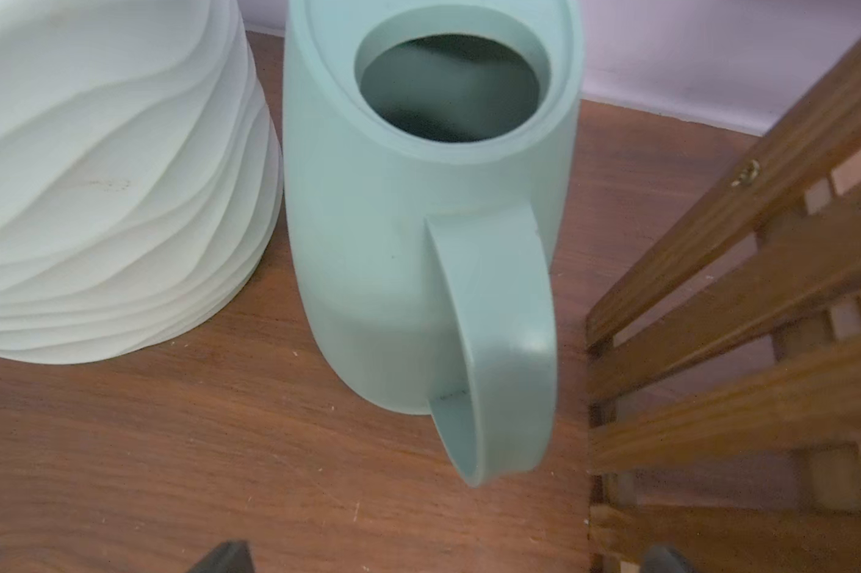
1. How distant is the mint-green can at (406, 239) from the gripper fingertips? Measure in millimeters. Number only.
78
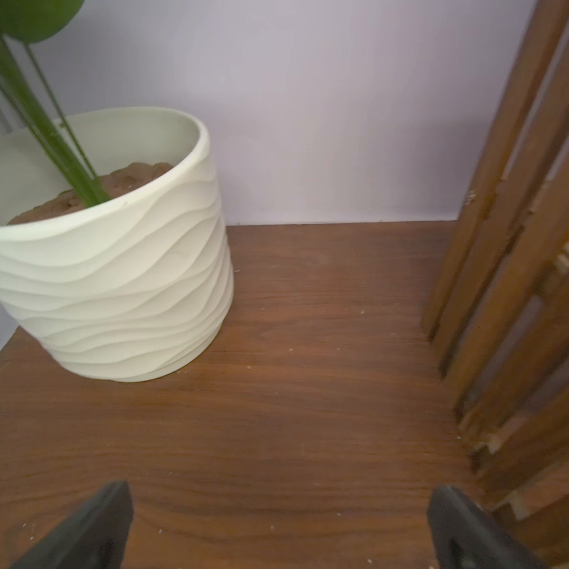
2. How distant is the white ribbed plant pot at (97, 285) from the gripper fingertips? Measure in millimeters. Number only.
184
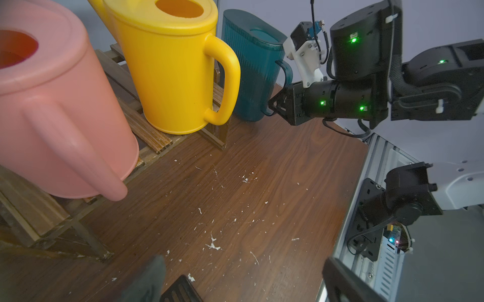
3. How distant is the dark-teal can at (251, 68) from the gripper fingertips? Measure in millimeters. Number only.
370
